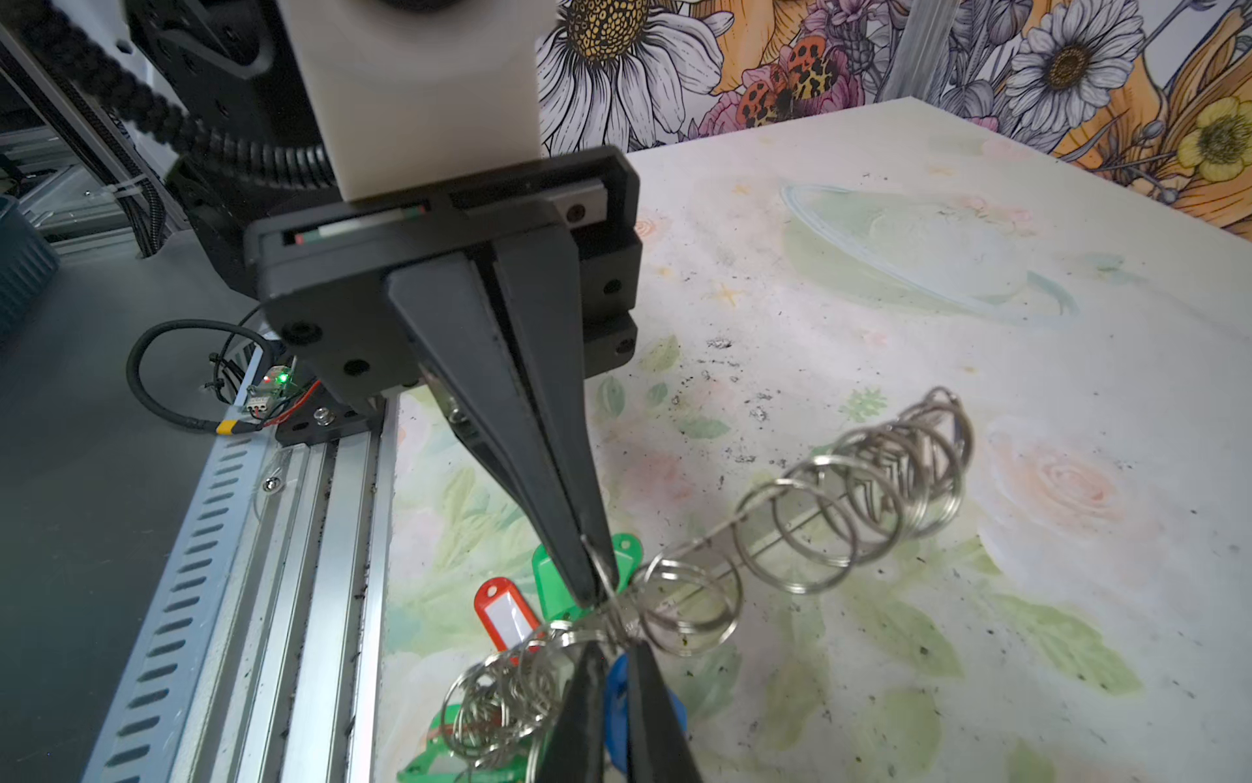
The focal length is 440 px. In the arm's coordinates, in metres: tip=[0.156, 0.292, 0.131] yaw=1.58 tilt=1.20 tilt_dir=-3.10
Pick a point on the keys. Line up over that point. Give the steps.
Keys: at (644, 705)
Going straight down, the gripper lands at: (633, 748)
Error right in the image ≈ 0.008 m
Error up in the image ≈ -0.011 m, after correcting for the viewing angle (in raw pixels, the point is above the landing spot)
Image right, in the arm's axes = (cos(yaw), sin(yaw)) = (cos(1.58), sin(1.58)) = (-0.009, 1.000)
Image up, in the arm's axes = (-sin(yaw), cos(yaw)) = (-1.000, -0.009)
Move = error right × image right + error up × image up = 0.008 × (-0.009, 1.000) + (-0.011) × (-1.000, -0.009) = (0.011, 0.008) m
New position = tip + move = (0.156, 0.292) + (0.011, 0.008) = (0.167, 0.300) m
Length of the move = √(0.011² + 0.008²) = 0.014 m
Lined up already (within 0.02 m)? 0.014 < 0.02, so yes
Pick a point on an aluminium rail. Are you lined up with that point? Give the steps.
Aluminium rail: at (325, 541)
Going straight down, the gripper lands at: (633, 748)
Error right in the image ≈ -0.181 m
Error up in the image ≈ 0.098 m
Image right, in the arm's axes = (cos(yaw), sin(yaw)) = (cos(1.58), sin(1.58)) = (-0.009, 1.000)
Image up, in the arm's axes = (-sin(yaw), cos(yaw)) = (-1.000, -0.009)
Move = error right × image right + error up × image up = -0.181 × (-0.009, 1.000) + 0.098 × (-1.000, -0.009) = (-0.096, -0.182) m
New position = tip + move = (0.156, 0.292) + (-0.096, -0.182) = (0.060, 0.110) m
Length of the move = √((-0.096)² + (-0.182)²) = 0.206 m
Lined up (within 0.02 m)? 0.206 ≥ 0.02, so no
